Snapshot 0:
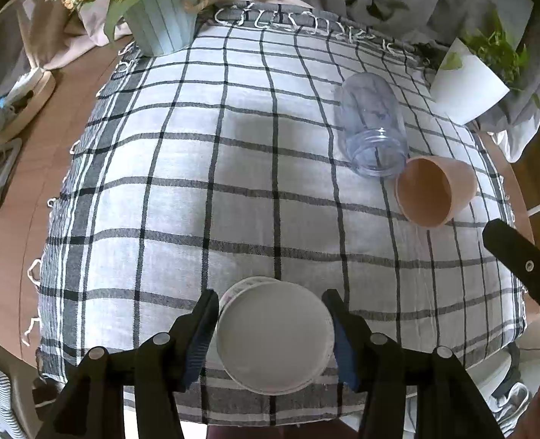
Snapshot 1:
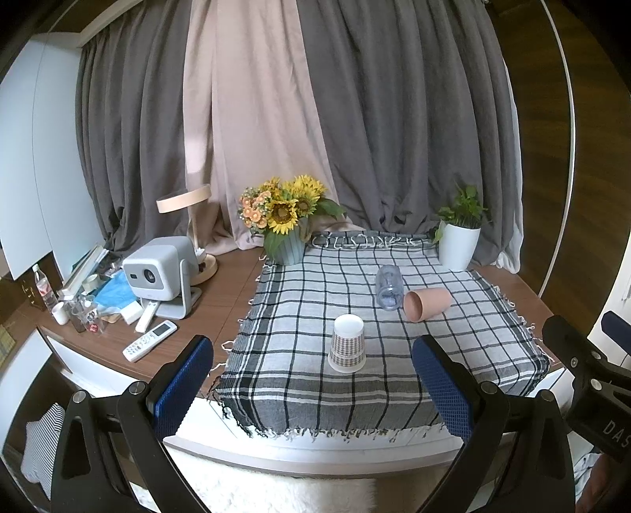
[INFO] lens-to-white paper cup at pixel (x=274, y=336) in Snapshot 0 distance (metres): 0.08
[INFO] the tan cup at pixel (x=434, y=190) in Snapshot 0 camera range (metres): 0.19
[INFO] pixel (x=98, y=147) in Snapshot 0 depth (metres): 0.21
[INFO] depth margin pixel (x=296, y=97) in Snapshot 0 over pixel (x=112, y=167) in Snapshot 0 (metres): 0.07
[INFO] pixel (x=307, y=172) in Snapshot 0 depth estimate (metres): 0.23
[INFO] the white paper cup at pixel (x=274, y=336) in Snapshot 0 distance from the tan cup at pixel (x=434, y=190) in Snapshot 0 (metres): 0.21
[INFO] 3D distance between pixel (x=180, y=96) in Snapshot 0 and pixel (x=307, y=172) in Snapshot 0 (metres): 0.18
